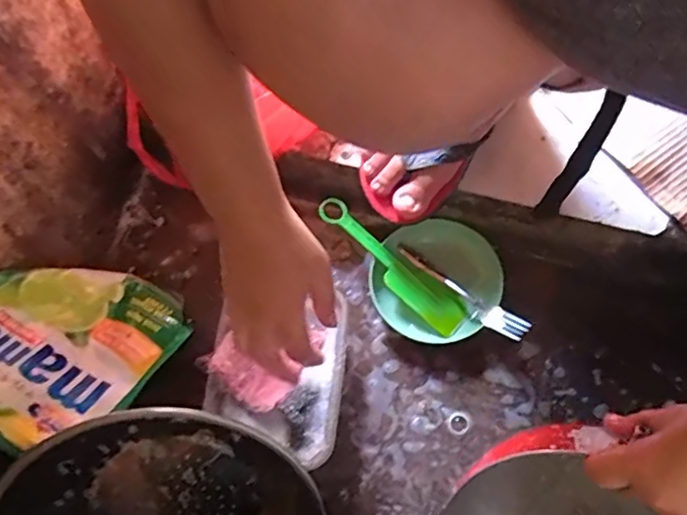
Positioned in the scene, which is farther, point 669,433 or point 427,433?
point 427,433

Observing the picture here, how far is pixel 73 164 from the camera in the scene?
0.606m

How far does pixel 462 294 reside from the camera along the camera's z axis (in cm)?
60.1

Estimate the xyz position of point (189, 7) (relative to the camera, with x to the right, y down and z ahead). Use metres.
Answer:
(-0.076, -0.129, 0.319)

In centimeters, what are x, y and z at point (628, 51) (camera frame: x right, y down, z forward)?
(10.5, -7.5, 19.9)

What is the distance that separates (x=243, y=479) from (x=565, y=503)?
0.934ft

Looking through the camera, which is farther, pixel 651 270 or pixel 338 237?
pixel 338 237

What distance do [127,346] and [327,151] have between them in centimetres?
27.1

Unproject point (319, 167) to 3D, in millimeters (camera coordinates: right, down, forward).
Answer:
(-20, -95, 629)

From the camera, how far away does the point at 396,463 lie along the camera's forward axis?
21.69 inches

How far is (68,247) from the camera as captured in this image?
2.062ft

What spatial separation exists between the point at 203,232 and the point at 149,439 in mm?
249

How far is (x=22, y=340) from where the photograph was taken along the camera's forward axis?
0.525 meters

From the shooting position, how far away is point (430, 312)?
1.983ft

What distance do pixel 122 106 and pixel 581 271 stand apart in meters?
0.519

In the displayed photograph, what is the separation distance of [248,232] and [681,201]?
44.3 cm

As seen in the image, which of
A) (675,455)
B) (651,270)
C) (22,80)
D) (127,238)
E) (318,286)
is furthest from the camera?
(127,238)

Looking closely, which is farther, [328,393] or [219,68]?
[328,393]

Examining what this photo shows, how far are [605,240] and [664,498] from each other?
319mm

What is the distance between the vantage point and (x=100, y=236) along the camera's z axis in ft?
2.204

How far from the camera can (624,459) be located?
327mm

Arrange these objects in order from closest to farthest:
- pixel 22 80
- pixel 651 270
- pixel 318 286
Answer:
pixel 318 286 → pixel 22 80 → pixel 651 270

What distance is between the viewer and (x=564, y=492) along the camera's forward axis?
0.469m
